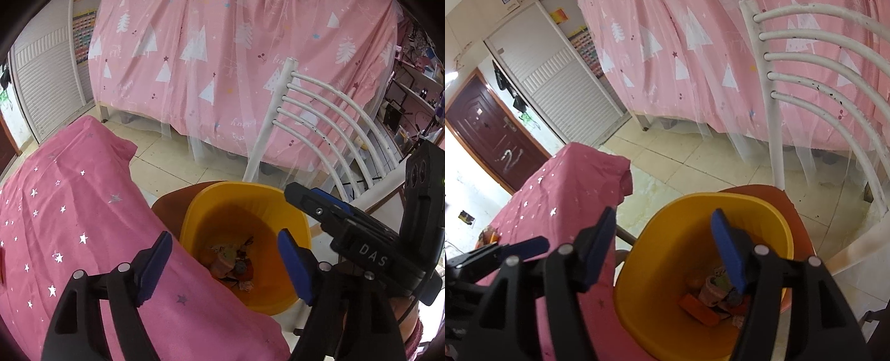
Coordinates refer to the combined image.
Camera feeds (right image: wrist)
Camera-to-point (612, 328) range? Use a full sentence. The distance from the camera to point (612, 328) comes out to 153 millimeters.
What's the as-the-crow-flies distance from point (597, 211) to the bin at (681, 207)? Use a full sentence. As the crow flies, point (597, 211) to the bin at (681, 207) is 129 millimeters.
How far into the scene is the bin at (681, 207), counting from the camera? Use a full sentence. In this image, the depth of the bin at (681, 207) is roughly 291 millimeters.
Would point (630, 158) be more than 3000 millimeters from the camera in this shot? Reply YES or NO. NO
